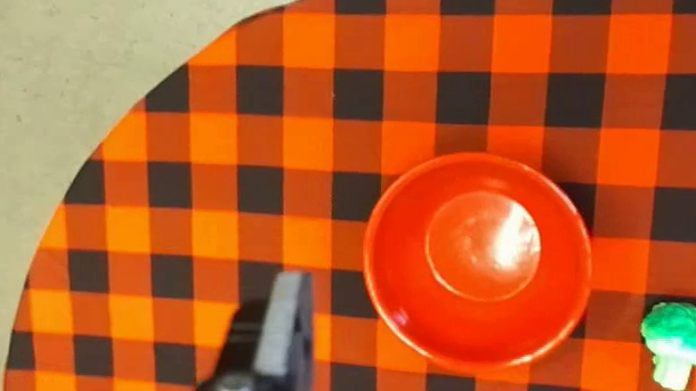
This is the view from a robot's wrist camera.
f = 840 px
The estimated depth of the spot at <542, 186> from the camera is 593 millimetres.
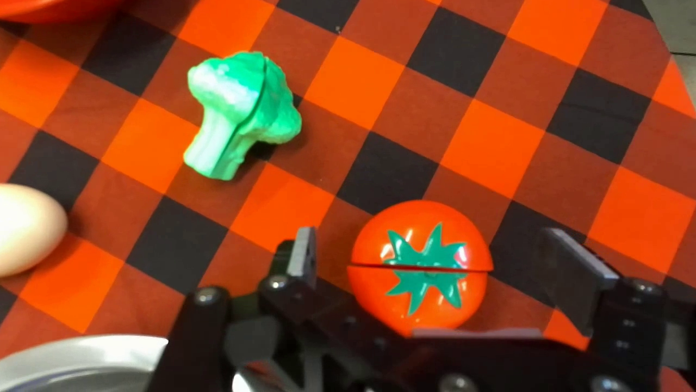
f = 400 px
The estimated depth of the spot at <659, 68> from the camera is 214 millimetres.
